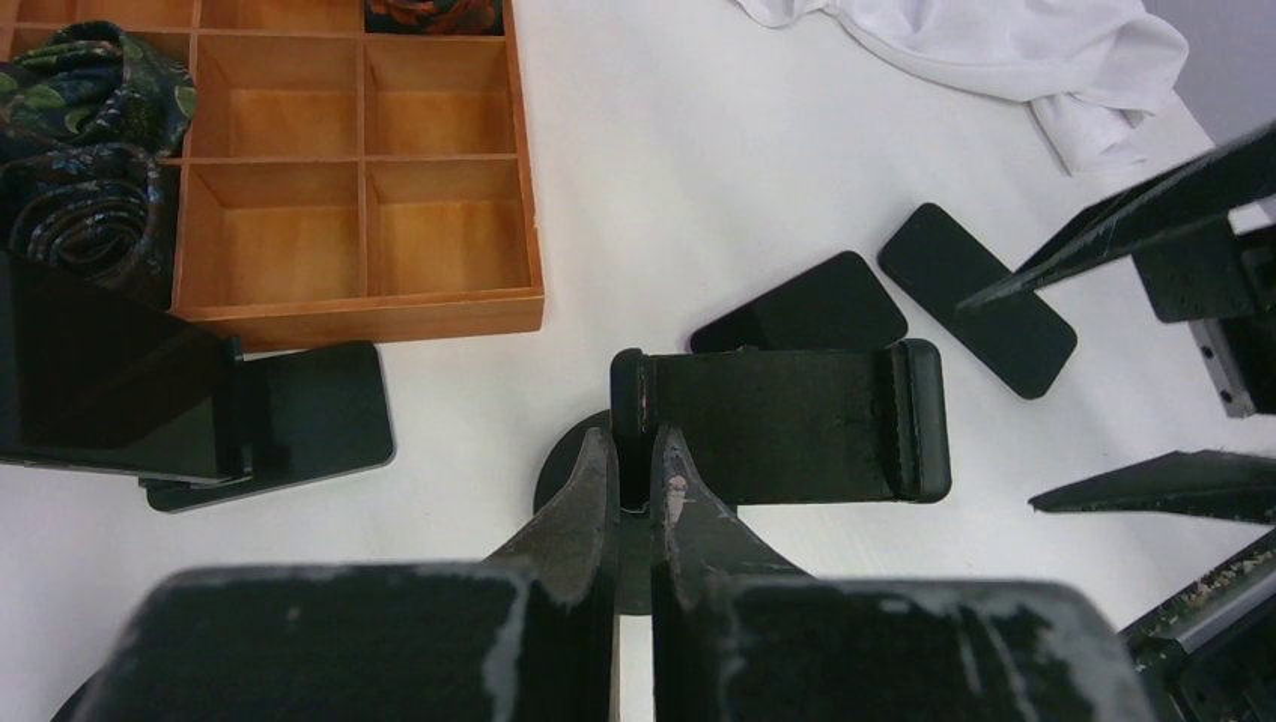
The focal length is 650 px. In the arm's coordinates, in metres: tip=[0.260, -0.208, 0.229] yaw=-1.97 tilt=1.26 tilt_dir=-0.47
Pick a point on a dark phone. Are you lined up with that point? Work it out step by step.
Dark phone: pixel (932, 259)
Going straight down, the gripper lands at: (565, 544)
Error right in the image ≈ 0.246 m
Error up in the image ≈ 0.192 m
Image right, in the arm's axes = (cos(yaw), sin(yaw)) = (cos(-1.97), sin(-1.97)) = (-0.389, -0.921)
Image up, in the arm's axes = (-sin(yaw), cos(yaw)) = (0.921, -0.389)
Move = error right * image right + error up * image up = 0.246 * (-0.389, -0.921) + 0.192 * (0.921, -0.389) = (0.081, -0.301) m
New position = tip + move = (0.260, -0.208) + (0.081, -0.301) = (0.341, -0.509) m
Length of the move = sqrt(0.081^2 + (-0.301)^2) = 0.312 m
Lined up (within 0.02 m)? 0.312 >= 0.02, so no
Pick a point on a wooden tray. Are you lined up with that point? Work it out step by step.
Wooden tray: pixel (334, 274)
Going straight down, the gripper lands at: (565, 544)
Error right in the image ≈ -0.136 m
Error up in the image ≈ 0.145 m
Image right, in the arm's axes = (cos(yaw), sin(yaw)) = (cos(-1.97), sin(-1.97)) = (-0.389, -0.921)
Image up, in the arm's axes = (-sin(yaw), cos(yaw)) = (0.921, -0.389)
Move = error right * image right + error up * image up = -0.136 * (-0.389, -0.921) + 0.145 * (0.921, -0.389) = (0.186, 0.069) m
New position = tip + move = (0.260, -0.208) + (0.186, 0.069) = (0.446, -0.139) m
Length of the move = sqrt(0.186^2 + 0.069^2) = 0.198 m
Lined up (within 0.02 m)? 0.198 >= 0.02, so no
